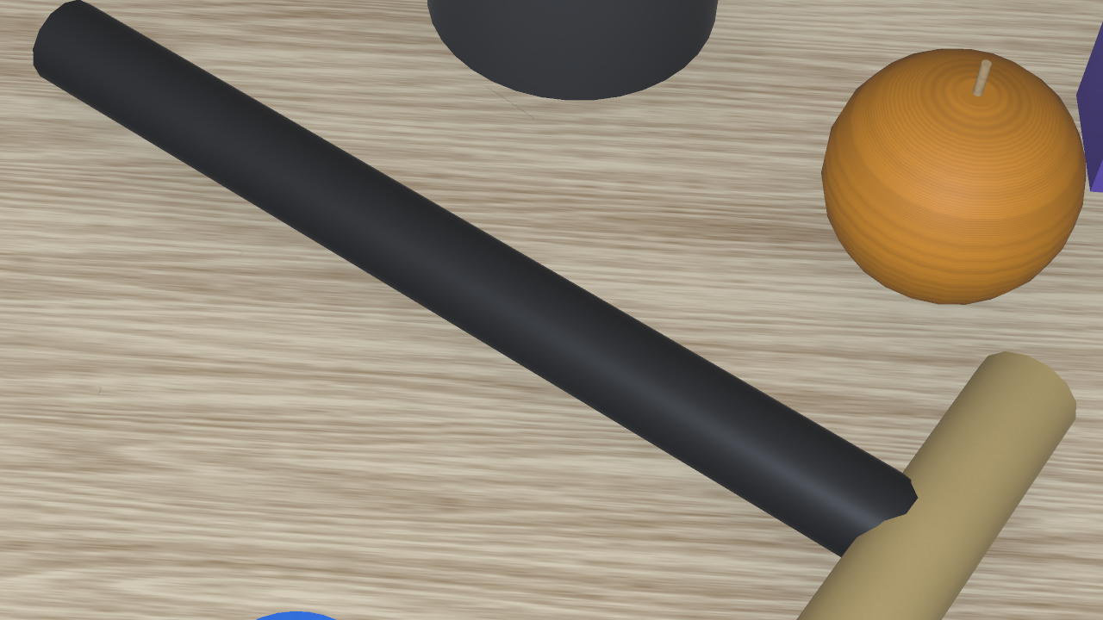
- distance from the spot at pixel (164, 32) to the hammer near (597, 345): 7.2in
- the hammer near (597, 345) depth from viewpoint: 18.6in
- the spot at pixel (581, 450) depth estimate: 19.0in
- the spot at pixel (1067, 171) camera distance: 18.9in
- nearer to lens (the spot at pixel (630, 328) / the spot at pixel (164, 32)): the spot at pixel (630, 328)
- the spot at pixel (840, 95) camera range: 22.2in
